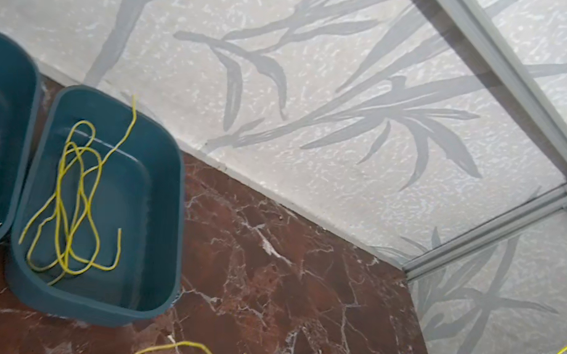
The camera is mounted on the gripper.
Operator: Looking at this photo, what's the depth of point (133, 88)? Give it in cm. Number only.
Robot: 58.9
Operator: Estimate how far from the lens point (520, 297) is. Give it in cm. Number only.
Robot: 87.1
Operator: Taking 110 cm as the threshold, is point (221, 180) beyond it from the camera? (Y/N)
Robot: N
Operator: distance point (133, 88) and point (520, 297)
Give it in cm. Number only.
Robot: 81.0
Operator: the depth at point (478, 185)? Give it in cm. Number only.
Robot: 85.9
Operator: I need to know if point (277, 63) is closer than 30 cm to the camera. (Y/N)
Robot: N
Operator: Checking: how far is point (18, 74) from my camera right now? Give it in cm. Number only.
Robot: 41.7
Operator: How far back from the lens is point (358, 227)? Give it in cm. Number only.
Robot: 91.0
